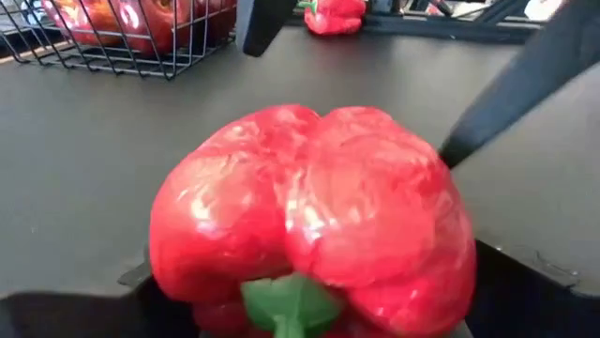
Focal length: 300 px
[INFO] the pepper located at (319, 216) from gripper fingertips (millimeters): 51
